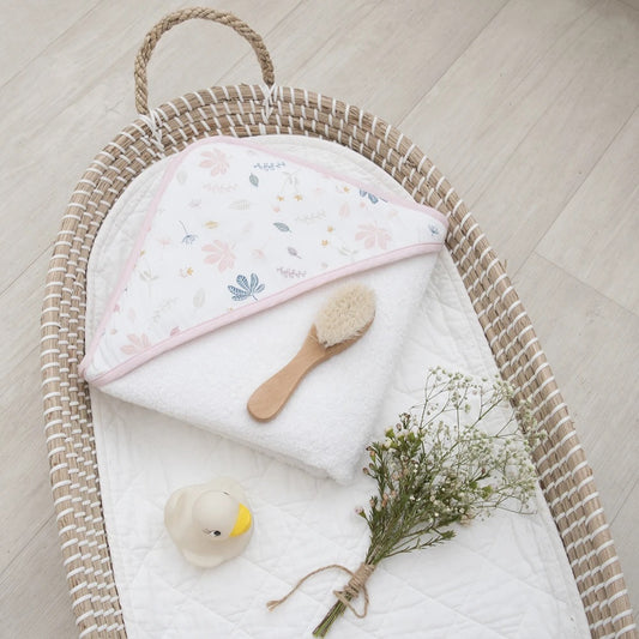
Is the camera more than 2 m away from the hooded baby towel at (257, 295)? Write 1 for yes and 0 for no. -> 0
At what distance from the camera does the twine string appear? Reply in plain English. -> The camera is separated from the twine string by 0.991 m.
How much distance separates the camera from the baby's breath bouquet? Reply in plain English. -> The distance from the camera to the baby's breath bouquet comes out to 1.004 m.
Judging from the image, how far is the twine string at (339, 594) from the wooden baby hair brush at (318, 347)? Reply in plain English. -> Between the twine string at (339, 594) and the wooden baby hair brush at (318, 347), the distance is 0.234 m.
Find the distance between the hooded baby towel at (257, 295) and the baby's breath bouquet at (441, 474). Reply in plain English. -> The actual distance between the hooded baby towel at (257, 295) and the baby's breath bouquet at (441, 474) is close to 0.248 m.
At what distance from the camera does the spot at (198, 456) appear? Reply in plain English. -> The picture puts the spot at (198, 456) at a depth of 1.038 m.
